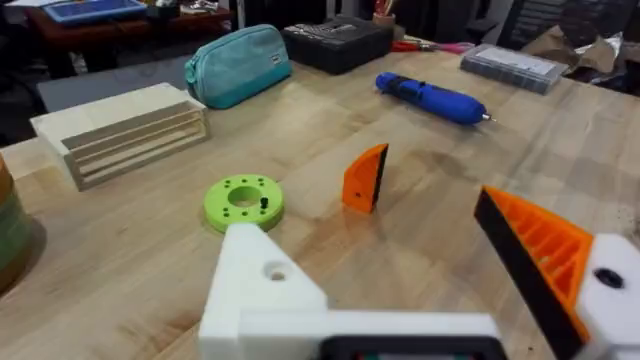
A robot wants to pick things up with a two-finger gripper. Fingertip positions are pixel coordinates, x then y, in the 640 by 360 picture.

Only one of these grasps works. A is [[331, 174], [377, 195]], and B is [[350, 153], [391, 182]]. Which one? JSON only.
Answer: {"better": "B", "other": "misses"}

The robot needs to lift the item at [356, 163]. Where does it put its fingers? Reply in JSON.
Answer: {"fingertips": [[350, 158], [385, 176]]}

